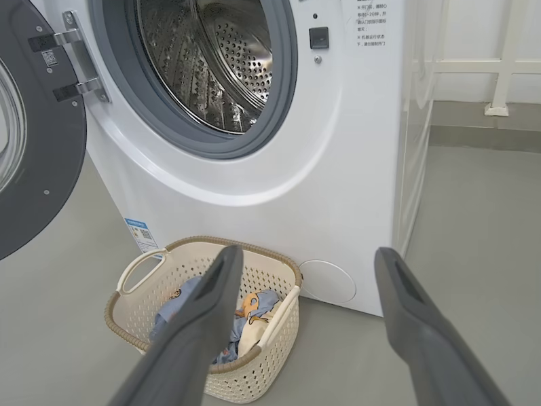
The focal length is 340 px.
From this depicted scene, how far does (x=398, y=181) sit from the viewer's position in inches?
15.69

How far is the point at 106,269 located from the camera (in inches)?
31.68

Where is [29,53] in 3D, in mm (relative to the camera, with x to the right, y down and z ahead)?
(-323, -201, 465)

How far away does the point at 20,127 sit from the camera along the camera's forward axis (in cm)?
47.4

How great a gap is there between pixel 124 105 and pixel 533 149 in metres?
1.05

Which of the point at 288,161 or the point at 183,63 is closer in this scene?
the point at 288,161

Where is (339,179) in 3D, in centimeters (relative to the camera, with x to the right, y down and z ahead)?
(8.8, -3.0, 42.8)

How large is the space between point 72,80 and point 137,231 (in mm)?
339

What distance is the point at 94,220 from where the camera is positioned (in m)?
0.99

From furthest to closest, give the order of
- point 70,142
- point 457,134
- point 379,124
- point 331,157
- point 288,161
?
1. point 457,134
2. point 70,142
3. point 288,161
4. point 331,157
5. point 379,124

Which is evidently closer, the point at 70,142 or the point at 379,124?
the point at 379,124

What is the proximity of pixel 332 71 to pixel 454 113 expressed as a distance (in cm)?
85.8

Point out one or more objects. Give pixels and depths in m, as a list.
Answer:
- metal hinge (84, 60): 0.524 m

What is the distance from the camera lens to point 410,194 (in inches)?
20.68

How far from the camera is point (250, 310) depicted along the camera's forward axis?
521 mm

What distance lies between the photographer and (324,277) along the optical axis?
0.55m

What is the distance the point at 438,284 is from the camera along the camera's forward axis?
59.6 cm

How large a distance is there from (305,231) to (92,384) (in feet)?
1.39
